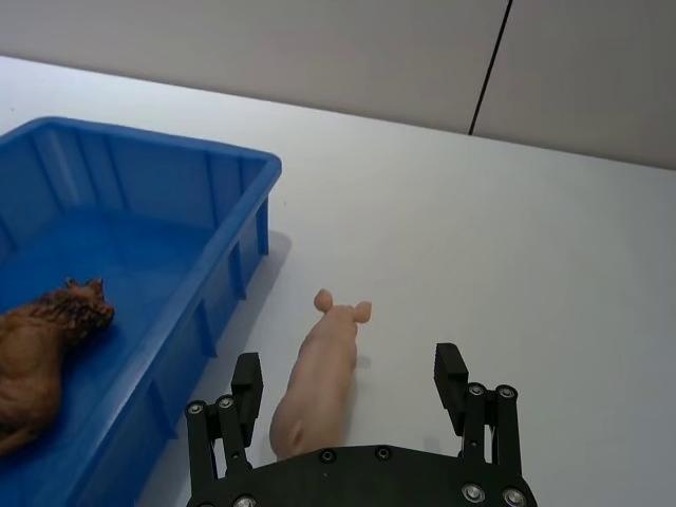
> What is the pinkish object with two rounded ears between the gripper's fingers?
A toy pig
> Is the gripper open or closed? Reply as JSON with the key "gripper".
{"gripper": "open"}
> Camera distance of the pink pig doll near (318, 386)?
approx. 18.0 cm
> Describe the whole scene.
A black two-fingered gripper is over a white surface, with a pinkish toy animal between its fingers. To the left is a blue plastic bin holding a brown toy animal. A pale wall or panel with a dark line on it is in the background.
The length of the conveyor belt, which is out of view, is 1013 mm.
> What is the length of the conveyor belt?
1013 mm
